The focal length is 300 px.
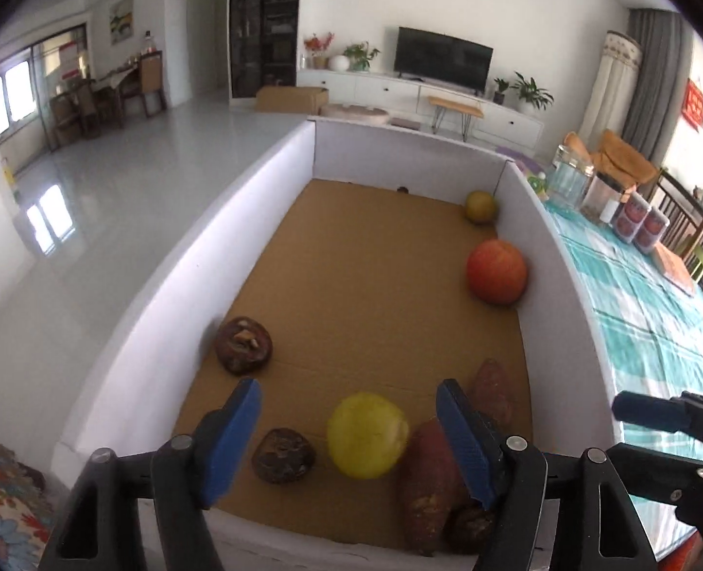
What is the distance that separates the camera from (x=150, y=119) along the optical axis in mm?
2635

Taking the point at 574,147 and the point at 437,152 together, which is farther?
the point at 574,147

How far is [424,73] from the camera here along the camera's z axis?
87.39 inches

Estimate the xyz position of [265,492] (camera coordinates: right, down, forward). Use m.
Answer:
(-0.057, 0.135, 0.157)

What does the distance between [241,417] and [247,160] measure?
203.3cm

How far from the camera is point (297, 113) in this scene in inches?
92.81

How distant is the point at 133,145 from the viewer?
2.157 meters

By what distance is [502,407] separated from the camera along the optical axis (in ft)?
0.595

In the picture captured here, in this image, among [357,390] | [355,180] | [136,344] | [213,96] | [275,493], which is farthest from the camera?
[213,96]

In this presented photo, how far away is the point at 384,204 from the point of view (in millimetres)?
397

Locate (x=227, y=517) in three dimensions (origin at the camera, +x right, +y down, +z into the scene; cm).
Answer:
(-7.9, 14.6, 13.7)

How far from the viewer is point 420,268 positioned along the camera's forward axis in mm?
316

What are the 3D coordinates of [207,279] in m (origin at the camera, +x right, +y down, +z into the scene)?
(-0.108, -0.006, 0.208)

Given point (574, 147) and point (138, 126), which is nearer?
point (574, 147)

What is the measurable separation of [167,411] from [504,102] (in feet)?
10.216

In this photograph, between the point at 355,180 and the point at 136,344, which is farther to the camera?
the point at 355,180

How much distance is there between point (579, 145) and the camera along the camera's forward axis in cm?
151.3

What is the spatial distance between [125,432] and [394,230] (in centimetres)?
33.5

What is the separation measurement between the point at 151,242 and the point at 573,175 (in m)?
1.645

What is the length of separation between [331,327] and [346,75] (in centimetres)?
284.2

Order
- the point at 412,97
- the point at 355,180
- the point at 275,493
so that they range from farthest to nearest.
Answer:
the point at 412,97
the point at 355,180
the point at 275,493

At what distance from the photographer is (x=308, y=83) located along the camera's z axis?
2.405 m

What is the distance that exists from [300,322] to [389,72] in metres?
2.949
